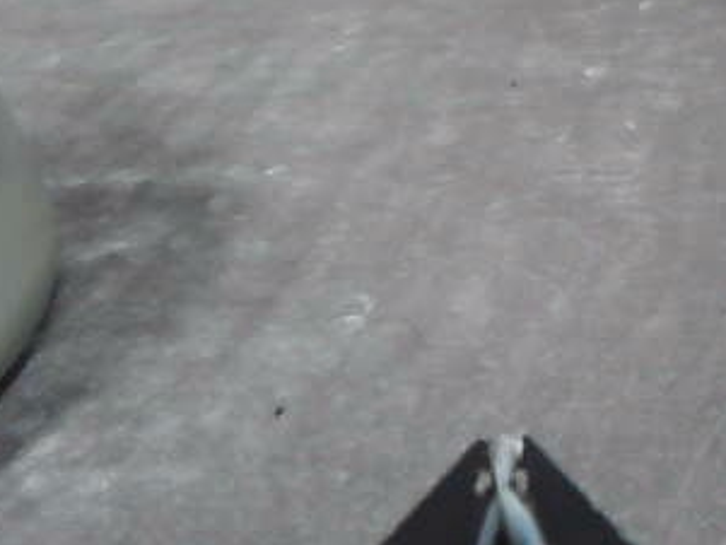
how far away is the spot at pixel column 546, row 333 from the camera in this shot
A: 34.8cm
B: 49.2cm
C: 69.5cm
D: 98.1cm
A: 34.8cm
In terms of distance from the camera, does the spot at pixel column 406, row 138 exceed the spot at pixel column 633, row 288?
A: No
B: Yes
B: Yes
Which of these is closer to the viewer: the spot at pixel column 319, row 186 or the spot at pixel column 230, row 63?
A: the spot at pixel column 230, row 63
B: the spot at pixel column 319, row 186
B: the spot at pixel column 319, row 186
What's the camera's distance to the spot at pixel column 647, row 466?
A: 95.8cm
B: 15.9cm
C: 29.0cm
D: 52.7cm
C: 29.0cm
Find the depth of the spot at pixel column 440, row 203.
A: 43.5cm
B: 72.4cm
A: 43.5cm
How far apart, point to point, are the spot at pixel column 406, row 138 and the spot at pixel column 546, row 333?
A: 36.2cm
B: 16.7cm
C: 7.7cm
B: 16.7cm
